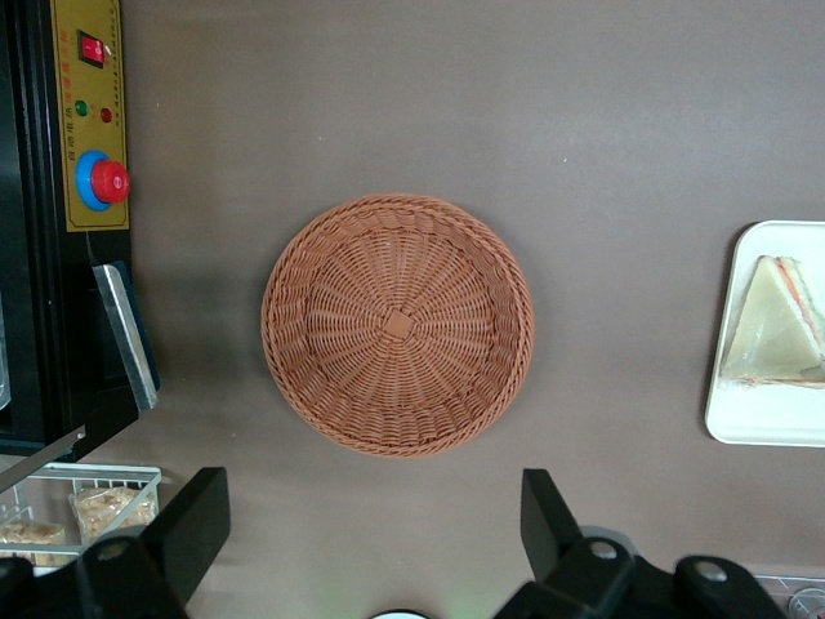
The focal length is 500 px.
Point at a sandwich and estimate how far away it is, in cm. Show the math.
Pixel: (772, 325)
Opposite edges: (773, 257), (773, 382)
Size in the image = 382 − 257 = 125 px
Physical size ≈ 13.8 cm
Distance = focal length × physical size ÷ size in the image = 500 × 13.8 ÷ 125 = 55.2 cm
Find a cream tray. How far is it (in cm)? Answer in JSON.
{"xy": [772, 418], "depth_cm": 59.6}
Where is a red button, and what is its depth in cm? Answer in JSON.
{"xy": [97, 181], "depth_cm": 47.6}
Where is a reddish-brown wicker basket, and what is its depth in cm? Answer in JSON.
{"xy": [397, 325], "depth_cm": 57.5}
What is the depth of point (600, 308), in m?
0.576
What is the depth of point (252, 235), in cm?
57.1
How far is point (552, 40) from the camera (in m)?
0.512
